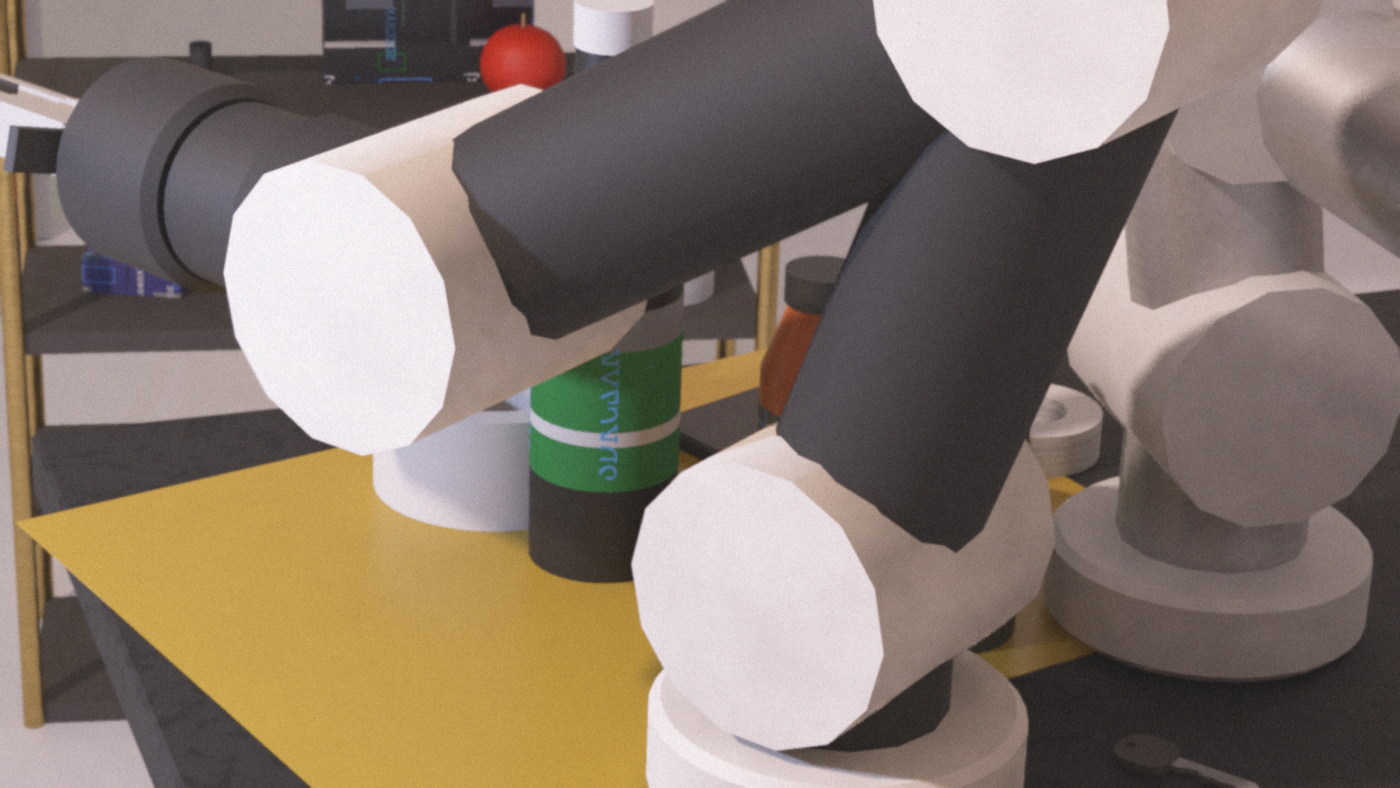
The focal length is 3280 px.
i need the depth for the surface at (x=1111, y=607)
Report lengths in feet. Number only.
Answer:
4.1
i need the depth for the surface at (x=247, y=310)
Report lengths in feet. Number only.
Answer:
3.6
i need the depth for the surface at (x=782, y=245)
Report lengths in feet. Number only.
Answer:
12.1
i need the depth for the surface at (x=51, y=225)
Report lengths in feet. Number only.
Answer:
12.0
